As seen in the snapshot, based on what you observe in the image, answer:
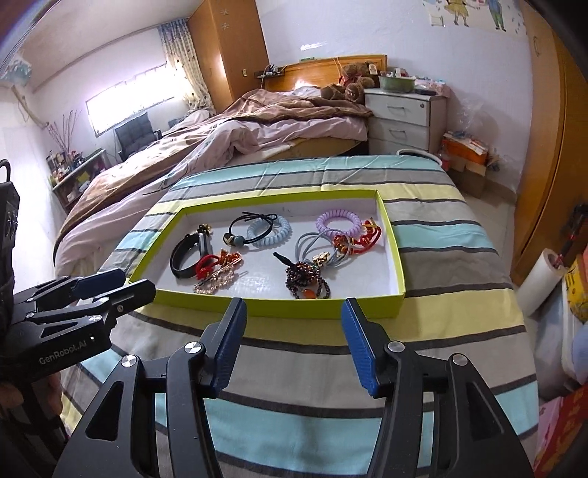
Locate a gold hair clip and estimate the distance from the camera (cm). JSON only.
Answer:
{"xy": [218, 274], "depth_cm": 23.0}

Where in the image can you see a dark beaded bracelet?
(307, 278)

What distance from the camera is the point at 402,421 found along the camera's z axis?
4.1cm

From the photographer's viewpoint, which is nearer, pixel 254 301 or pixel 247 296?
pixel 254 301

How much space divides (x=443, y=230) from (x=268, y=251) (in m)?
0.21

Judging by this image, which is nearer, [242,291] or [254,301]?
[254,301]

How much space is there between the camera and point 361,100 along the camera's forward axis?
106.0cm

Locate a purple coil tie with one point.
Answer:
(340,223)

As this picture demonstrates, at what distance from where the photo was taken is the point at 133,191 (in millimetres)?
702

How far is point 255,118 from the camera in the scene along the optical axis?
3.050ft

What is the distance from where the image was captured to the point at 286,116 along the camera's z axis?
97.9 cm

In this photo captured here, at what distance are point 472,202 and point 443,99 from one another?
2.134ft

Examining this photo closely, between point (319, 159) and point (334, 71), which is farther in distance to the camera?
point (334, 71)

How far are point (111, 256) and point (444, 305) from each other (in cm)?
48.5

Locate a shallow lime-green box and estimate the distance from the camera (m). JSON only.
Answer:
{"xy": [279, 309], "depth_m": 0.174}

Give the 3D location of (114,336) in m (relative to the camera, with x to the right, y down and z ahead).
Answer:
(-0.210, 0.106, 0.190)

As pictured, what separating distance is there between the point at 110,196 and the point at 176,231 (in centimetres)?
66.6

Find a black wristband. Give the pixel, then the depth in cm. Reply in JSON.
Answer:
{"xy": [182, 252], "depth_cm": 26.6}

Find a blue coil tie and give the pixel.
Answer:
(281, 233)

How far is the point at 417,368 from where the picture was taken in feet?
0.20

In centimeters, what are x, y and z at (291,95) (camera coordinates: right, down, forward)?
(-0.3, -125.7, 158.0)

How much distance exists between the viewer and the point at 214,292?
0.22 meters

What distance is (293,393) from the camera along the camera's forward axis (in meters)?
0.14
